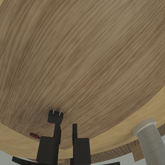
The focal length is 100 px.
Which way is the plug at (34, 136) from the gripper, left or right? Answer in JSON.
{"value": "left"}
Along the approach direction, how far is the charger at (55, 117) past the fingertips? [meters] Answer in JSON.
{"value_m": 0.051}
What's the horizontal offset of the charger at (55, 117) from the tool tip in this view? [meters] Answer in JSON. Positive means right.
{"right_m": -0.028}
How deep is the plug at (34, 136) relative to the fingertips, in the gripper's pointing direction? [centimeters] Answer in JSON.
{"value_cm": 5.8}
